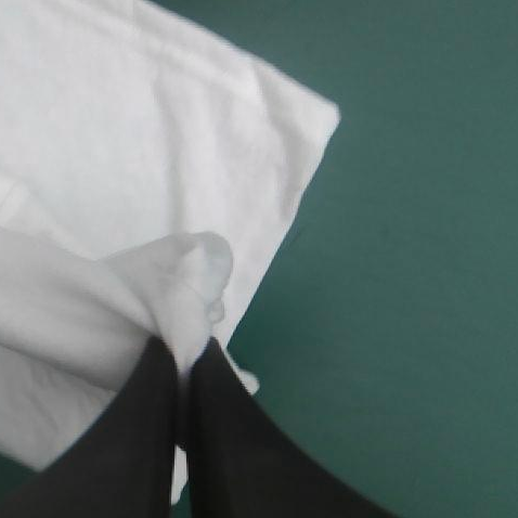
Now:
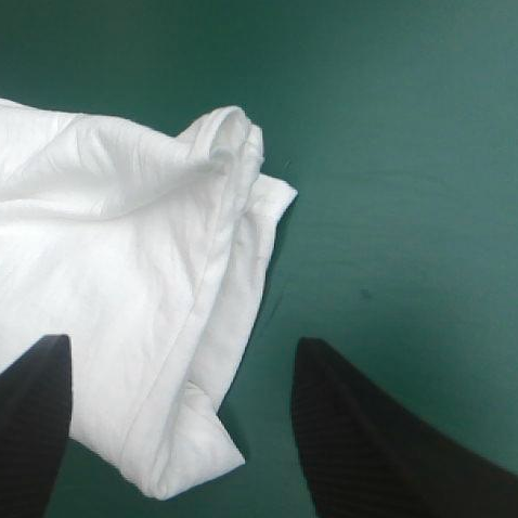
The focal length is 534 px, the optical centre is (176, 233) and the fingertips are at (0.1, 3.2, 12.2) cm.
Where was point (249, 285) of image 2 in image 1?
[279, 213]
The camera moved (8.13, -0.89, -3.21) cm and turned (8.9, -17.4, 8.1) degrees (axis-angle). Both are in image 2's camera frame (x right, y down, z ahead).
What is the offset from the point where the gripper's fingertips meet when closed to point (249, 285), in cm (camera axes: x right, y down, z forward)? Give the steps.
In image 1: (279, 213)
Lens distortion: small
Corrected for the turn = (279, 213) rotated by (-8.9, 17.4, -8.1) degrees = (466, 271)
Disparity in x = 466 - 249 = 217 px
Pixels from centre = 466 - 176 = 290 px
Depth = (focal length * move right - pixels from centre * move ahead) / disparity = (534 * 8.13 - 290 * (-3.21)) / 217 = (4341.42 - (-930.9)) / 217 = 5272.32 / 217 = 24.3 cm
Right of the camera = (x - centre x) * depth / focal length = (249 - 176) * 24.3 / 534 = 3.3 cm
Down from the camera = (y - centre y) * depth / focal length = (285 - 233) * 24.3 / 534 = 2.4 cm
Offset = (right, down, depth) - fingertips = (3.3, 2.4, 24.3) - (0.1, 3.2, 12.2) = (3.2, -0.8, 12.1) cm
Would the fingertips close on that exact spot? no
